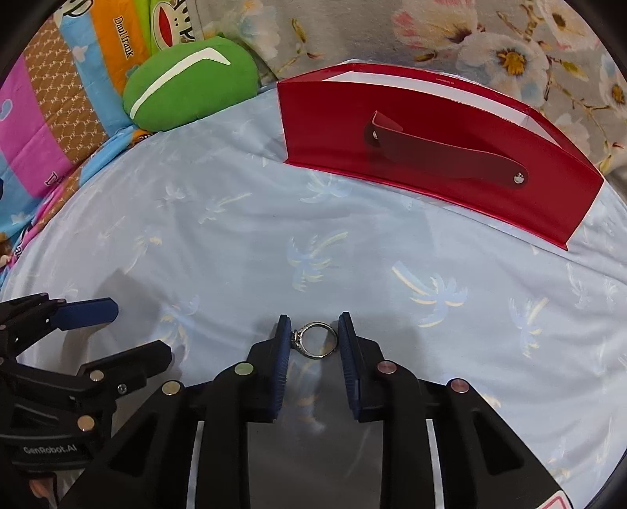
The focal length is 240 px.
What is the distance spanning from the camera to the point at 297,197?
199mm

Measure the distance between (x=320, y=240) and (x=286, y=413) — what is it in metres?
0.112

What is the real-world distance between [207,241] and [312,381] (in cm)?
13.0

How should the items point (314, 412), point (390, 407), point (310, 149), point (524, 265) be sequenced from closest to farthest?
1. point (390, 407)
2. point (314, 412)
3. point (524, 265)
4. point (310, 149)

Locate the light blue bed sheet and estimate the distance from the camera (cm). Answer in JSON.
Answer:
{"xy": [352, 266], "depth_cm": 15.2}

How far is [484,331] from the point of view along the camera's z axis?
0.378 ft

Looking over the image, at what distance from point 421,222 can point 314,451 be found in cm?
16.6

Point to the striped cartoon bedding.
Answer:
(121, 37)

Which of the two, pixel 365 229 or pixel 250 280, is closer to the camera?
pixel 250 280

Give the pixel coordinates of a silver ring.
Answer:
[314,340]

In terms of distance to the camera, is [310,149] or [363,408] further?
[310,149]

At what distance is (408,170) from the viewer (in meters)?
0.191

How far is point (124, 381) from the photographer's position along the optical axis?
0.073 meters

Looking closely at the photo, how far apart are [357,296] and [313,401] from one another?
0.064m

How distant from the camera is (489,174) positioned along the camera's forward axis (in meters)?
0.150

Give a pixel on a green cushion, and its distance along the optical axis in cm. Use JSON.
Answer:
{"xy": [188, 86], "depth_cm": 38.8}

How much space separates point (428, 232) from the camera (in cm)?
16.5

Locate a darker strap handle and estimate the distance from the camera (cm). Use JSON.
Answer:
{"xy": [443, 155], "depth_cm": 13.9}

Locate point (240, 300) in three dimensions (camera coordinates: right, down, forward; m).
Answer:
(-0.045, 0.023, 0.141)

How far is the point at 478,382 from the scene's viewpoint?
3.83 inches

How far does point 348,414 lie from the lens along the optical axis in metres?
0.098

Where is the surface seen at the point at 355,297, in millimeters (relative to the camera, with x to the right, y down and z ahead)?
(23, 20, 138)
